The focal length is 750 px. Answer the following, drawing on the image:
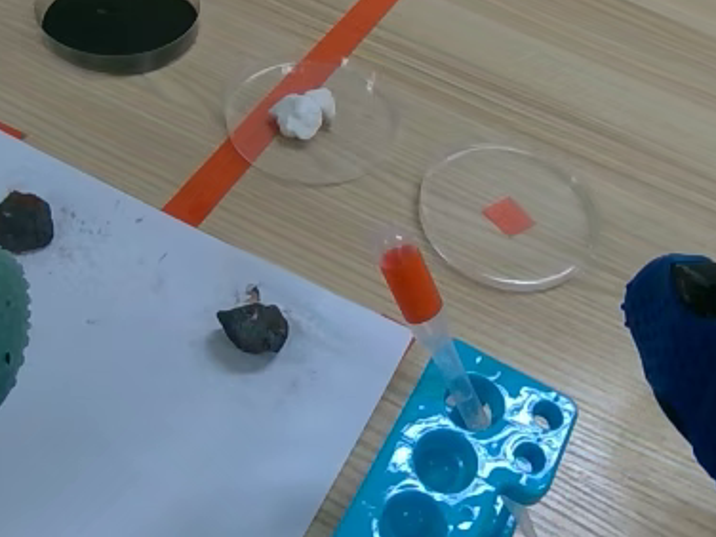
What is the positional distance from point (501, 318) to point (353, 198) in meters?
0.095

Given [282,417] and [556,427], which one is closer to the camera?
[556,427]

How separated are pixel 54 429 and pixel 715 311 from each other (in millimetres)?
262

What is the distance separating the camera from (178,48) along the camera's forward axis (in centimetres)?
41.6

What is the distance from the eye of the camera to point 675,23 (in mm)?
485

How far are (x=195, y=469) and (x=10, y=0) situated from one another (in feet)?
0.991

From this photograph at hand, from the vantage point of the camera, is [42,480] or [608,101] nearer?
[42,480]

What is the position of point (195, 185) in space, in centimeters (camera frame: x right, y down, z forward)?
(-7.9, -4.0, 36.7)

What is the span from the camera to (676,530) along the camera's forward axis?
28.9 cm

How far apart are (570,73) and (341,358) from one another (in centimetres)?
24.2

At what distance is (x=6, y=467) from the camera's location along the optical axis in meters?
0.282

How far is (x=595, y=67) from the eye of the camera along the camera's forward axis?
0.450 metres

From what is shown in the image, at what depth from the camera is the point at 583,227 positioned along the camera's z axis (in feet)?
1.229

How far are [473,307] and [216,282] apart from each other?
11.6 centimetres

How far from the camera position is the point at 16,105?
0.385 metres

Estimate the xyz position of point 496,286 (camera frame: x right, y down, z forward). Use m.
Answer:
(0.065, 0.008, 0.349)

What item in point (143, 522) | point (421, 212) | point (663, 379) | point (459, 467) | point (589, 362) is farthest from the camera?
point (421, 212)

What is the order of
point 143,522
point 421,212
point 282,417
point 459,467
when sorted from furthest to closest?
point 421,212 → point 282,417 → point 143,522 → point 459,467

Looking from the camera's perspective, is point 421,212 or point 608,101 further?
point 608,101

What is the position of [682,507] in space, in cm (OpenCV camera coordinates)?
(13.2, 9.7, 29.5)

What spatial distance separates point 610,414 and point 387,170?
0.532 feet

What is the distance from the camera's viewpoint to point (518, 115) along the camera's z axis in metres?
0.418

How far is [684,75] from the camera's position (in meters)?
0.455
